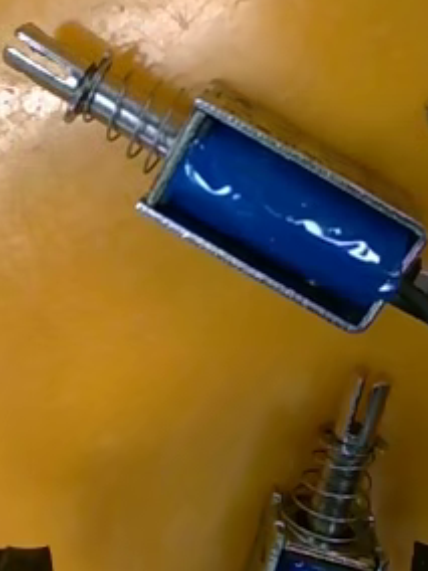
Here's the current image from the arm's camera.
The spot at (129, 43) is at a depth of 0.097 m.
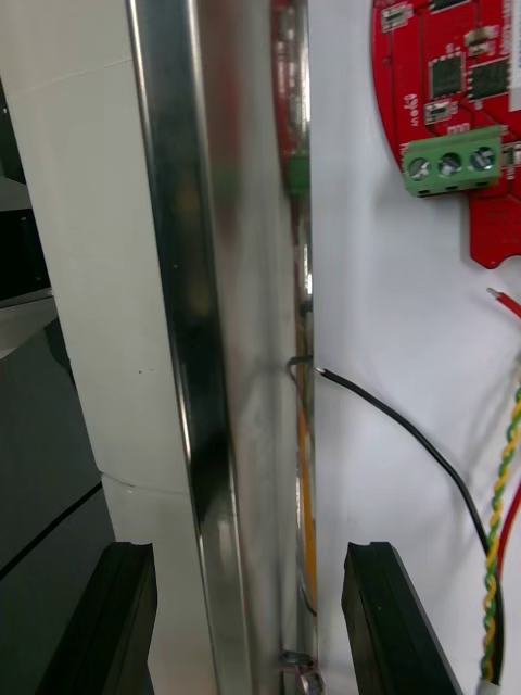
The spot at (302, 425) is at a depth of 0.119 m.
